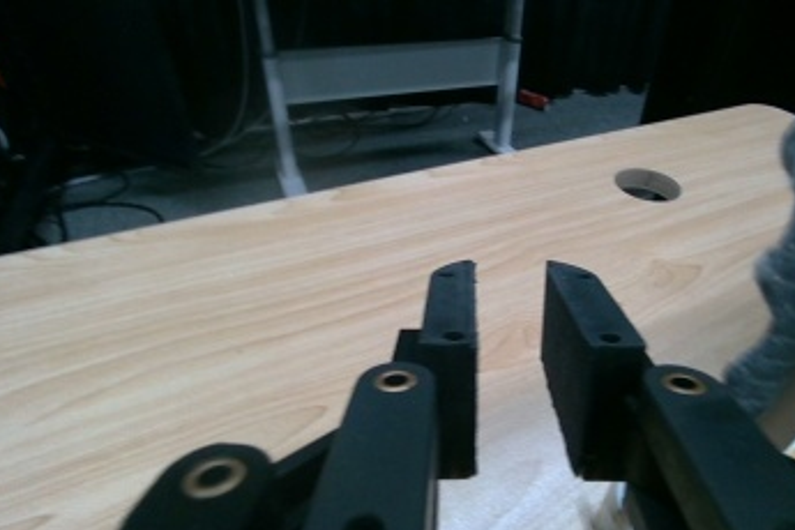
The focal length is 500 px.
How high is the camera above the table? 185 mm
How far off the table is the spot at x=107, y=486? 0 mm
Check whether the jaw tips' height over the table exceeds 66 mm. yes
